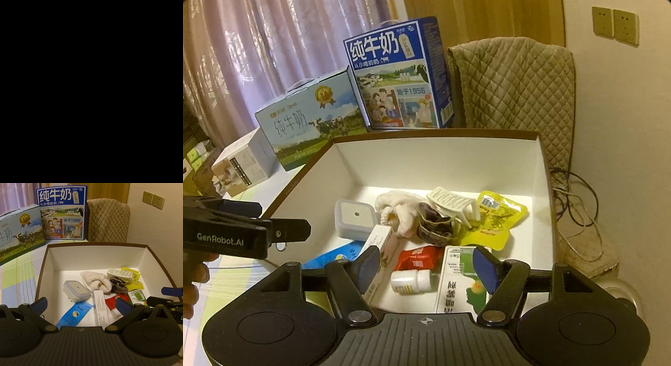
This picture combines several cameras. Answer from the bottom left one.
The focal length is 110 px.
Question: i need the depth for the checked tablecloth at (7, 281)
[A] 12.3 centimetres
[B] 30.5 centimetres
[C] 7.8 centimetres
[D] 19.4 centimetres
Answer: B

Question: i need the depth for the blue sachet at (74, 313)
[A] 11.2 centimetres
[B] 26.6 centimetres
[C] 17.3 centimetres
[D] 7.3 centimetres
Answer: B

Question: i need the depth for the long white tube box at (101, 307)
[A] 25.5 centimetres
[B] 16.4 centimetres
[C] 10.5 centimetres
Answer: A

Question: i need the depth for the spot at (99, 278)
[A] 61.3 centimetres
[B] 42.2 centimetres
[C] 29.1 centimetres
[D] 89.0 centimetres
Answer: C

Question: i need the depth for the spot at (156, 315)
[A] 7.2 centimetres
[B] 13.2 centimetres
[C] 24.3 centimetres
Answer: A

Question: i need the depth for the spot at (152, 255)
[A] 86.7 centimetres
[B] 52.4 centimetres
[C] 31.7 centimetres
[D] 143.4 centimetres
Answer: C

